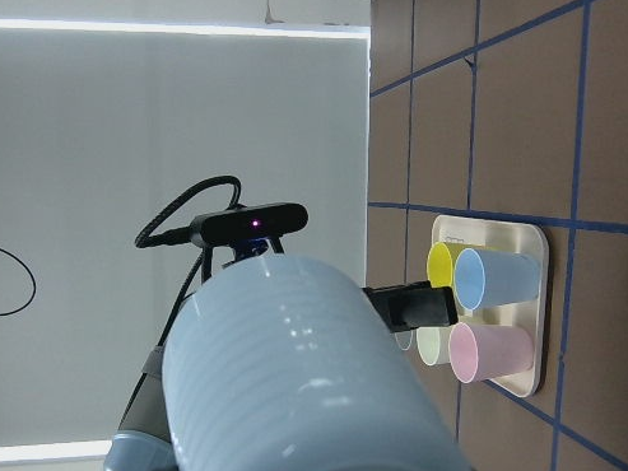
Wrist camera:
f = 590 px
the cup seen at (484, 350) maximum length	101 mm
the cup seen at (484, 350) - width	65 mm
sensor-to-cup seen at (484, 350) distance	720 mm
